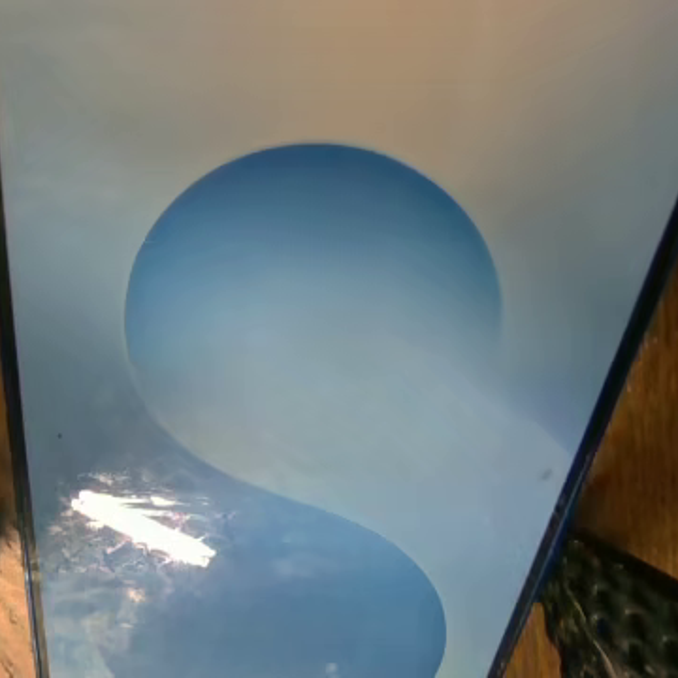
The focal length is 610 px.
Looking through the wrist camera, the vertical separation between the gripper's forward line and the phone is 5.6 cm up.
By my estimate, the phone is 6.9 cm from the camera.
Lining my fingers up with the phone takes a sideways move of 1.0 cm right.
